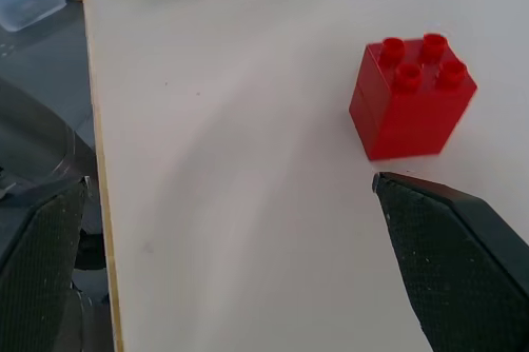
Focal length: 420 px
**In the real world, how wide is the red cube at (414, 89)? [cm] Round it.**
I'd estimate 5 cm.

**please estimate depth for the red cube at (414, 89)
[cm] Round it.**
About 15 cm from the camera.

